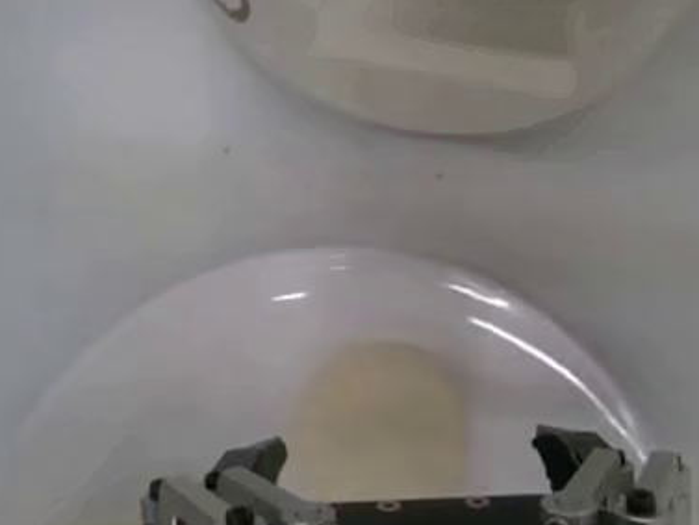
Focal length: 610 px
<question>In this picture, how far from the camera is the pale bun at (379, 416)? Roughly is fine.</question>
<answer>29 cm</answer>
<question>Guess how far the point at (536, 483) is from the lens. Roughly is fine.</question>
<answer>28 cm</answer>
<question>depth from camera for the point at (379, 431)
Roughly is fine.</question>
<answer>28 cm</answer>
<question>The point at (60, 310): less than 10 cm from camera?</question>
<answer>No</answer>
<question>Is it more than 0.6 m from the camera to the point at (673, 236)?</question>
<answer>No</answer>
